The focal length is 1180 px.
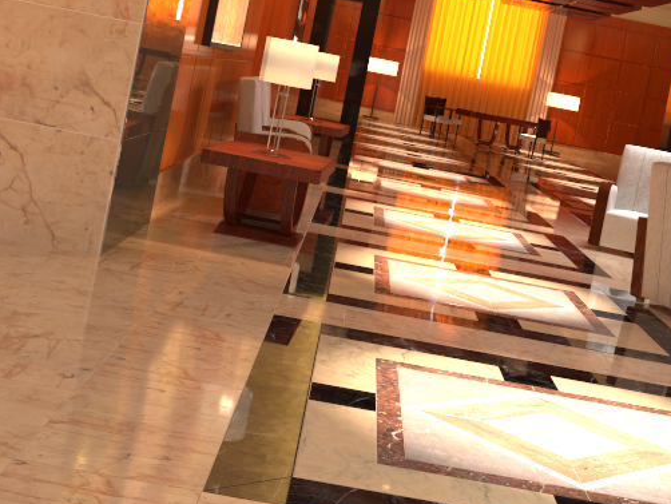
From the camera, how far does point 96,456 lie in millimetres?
3399

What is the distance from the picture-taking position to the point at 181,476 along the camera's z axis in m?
3.36

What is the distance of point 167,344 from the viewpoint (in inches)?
185

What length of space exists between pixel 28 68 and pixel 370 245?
2.98m

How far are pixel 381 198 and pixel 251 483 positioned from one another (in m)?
8.07

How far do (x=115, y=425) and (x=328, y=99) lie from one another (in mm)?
26834

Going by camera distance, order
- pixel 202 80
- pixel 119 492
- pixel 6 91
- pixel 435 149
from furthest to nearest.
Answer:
pixel 435 149 → pixel 202 80 → pixel 6 91 → pixel 119 492

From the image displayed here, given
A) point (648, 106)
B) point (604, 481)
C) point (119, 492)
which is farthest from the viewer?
point (648, 106)

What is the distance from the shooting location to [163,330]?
4888 millimetres

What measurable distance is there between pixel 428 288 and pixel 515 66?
77.6 feet

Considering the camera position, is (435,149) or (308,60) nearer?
(308,60)

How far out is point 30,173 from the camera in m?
6.08

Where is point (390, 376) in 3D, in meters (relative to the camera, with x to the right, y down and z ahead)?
(0.22, 0.49, 4.82)

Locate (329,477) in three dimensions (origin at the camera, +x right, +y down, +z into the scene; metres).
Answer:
(-0.01, 0.65, 3.55)

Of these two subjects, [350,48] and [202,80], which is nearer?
[202,80]

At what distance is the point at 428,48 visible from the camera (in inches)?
1174

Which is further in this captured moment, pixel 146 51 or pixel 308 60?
pixel 308 60

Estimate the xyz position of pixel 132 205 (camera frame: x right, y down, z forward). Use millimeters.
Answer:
(-1126, -267, 6733)

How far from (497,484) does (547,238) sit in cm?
707

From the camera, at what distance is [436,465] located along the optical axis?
382 centimetres

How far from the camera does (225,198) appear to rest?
7.38 metres

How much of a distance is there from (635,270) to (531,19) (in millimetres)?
22754

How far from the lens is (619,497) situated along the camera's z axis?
12.6 ft
